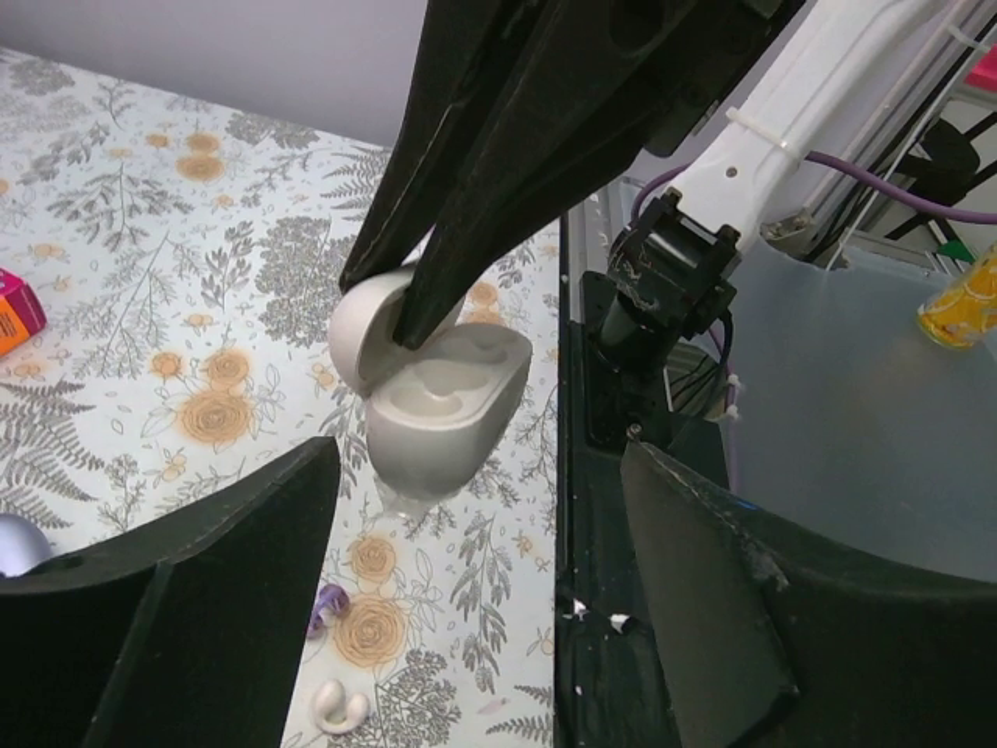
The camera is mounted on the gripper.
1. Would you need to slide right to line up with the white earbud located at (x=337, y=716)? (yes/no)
No
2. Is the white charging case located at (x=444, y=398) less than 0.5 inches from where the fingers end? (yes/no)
No
